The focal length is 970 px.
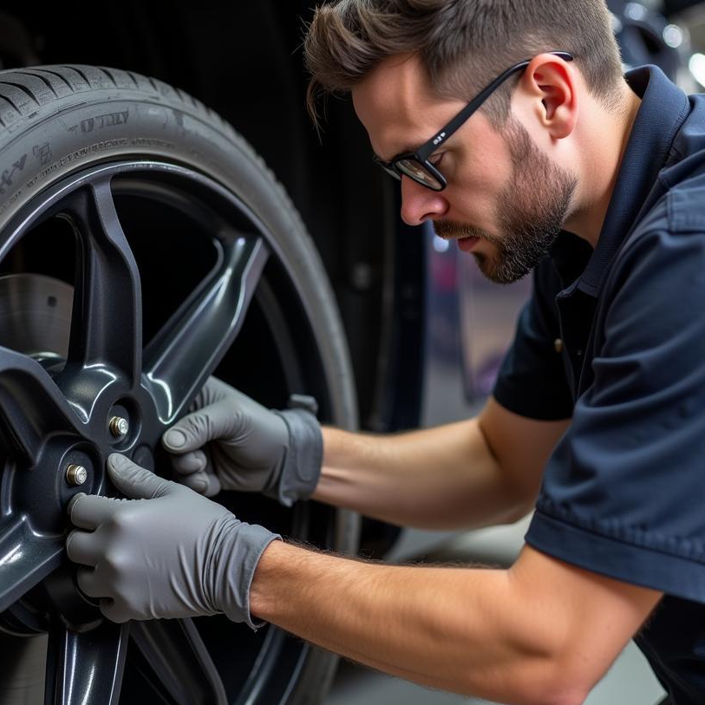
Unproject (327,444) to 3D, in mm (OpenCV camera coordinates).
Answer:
(-35, 128, 1353)

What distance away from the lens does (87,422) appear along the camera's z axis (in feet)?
3.25

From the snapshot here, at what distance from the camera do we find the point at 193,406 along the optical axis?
4.17 ft

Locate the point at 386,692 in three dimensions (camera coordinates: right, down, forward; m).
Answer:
(0.06, 0.61, 1.77)

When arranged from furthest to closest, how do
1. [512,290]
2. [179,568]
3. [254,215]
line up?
[512,290] > [254,215] > [179,568]

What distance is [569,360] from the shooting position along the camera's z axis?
3.97 feet

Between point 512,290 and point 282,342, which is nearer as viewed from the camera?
point 282,342

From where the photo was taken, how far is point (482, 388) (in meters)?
1.64

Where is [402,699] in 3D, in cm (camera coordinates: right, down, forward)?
(9, 61, 174)

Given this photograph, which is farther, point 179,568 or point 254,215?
point 254,215

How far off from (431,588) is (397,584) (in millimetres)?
35

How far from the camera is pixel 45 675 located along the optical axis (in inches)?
41.5

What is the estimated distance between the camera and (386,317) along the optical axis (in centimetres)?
153

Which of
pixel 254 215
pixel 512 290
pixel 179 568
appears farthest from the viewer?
pixel 512 290

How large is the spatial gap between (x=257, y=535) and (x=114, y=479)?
0.17 m

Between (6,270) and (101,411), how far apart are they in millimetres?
476

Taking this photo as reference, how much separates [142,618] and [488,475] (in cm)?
65

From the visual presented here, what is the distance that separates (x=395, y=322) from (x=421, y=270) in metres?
0.10

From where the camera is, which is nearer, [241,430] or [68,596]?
[68,596]

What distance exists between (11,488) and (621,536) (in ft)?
1.93

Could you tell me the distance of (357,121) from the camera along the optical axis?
4.89 feet

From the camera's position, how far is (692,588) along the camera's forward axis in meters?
0.84

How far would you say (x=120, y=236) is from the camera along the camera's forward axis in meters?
1.00
